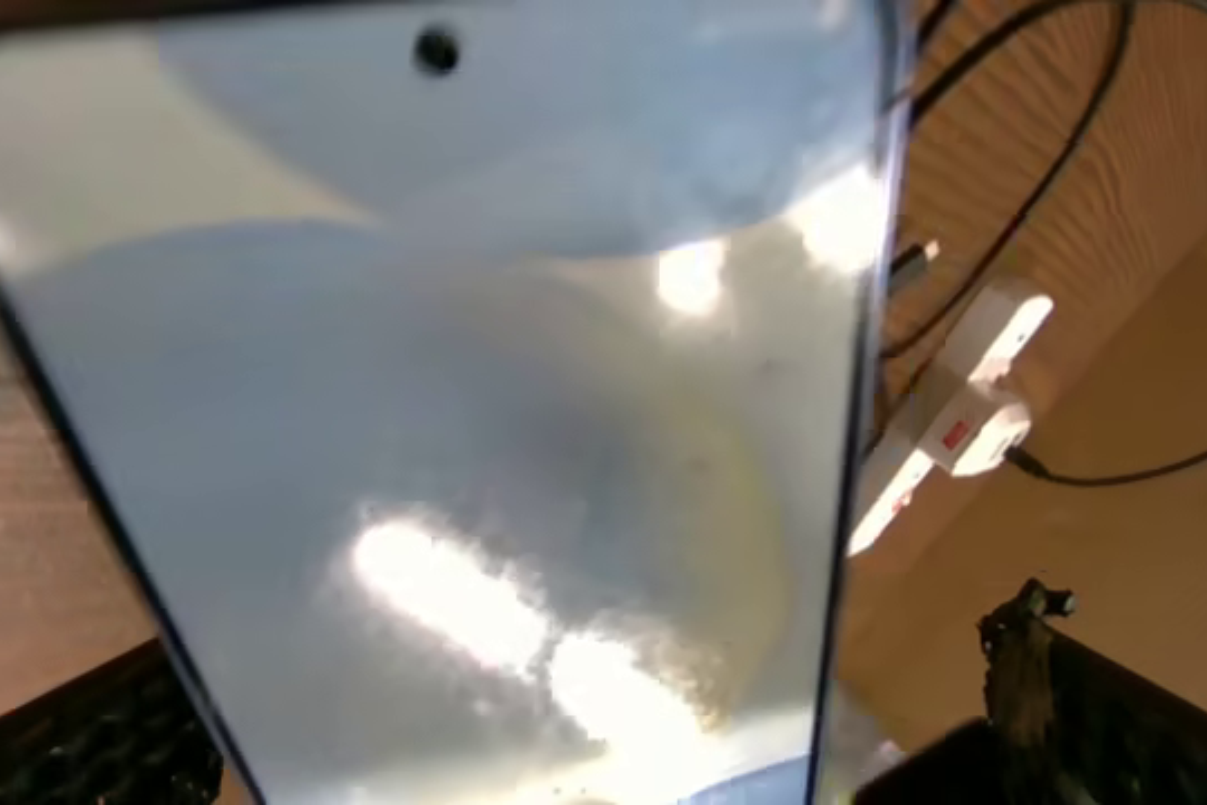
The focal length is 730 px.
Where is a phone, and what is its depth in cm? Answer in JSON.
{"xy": [425, 258], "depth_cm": 5.7}
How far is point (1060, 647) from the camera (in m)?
0.08
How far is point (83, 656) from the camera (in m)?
0.18
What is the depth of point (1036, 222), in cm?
39.5
